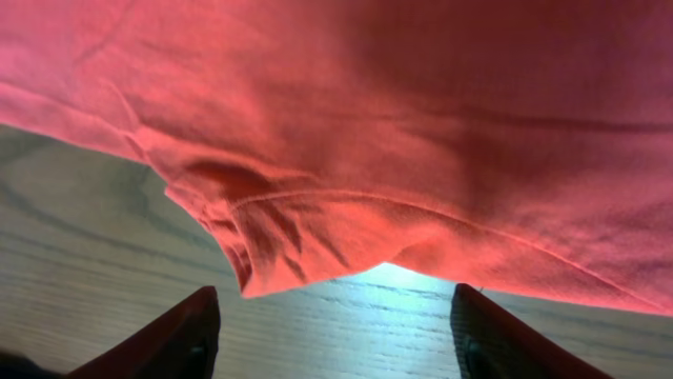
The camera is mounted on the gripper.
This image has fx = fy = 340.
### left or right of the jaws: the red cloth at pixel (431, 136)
right

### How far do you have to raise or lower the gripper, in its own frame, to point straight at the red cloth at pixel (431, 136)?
up by 3.9 cm

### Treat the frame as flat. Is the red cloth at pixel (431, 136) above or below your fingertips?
above

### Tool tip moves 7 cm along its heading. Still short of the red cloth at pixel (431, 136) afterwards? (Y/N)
N

